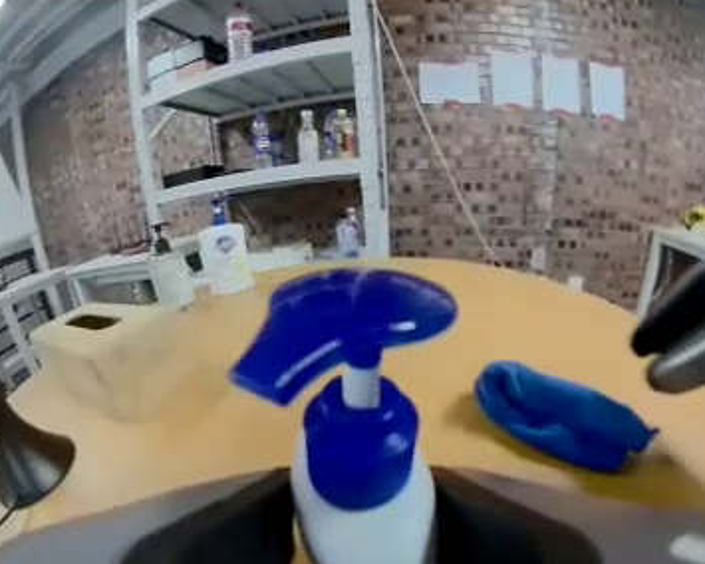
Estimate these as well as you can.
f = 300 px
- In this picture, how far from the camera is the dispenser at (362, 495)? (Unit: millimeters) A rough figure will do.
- 60mm
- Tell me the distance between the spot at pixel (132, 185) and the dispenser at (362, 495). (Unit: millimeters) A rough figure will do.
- 2413mm
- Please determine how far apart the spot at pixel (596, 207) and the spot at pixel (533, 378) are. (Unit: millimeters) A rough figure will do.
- 1759mm
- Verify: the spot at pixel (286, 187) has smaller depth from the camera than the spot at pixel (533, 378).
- No
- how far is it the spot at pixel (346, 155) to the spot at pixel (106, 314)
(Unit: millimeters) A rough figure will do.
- 968mm
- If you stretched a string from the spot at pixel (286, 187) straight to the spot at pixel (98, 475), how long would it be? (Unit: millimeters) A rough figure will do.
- 1620mm
